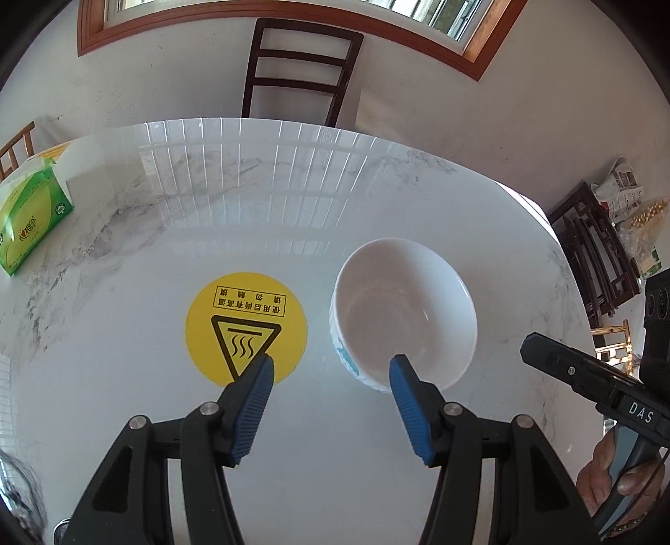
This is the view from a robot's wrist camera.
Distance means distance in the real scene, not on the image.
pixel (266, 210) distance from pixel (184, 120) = 25.1 cm
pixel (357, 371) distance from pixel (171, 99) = 103.7 cm
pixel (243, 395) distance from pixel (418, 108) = 112.6 cm
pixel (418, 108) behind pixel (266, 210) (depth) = 56.0 cm
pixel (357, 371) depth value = 14.5 cm
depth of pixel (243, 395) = 8.2 cm
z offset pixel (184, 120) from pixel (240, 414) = 21.5 cm
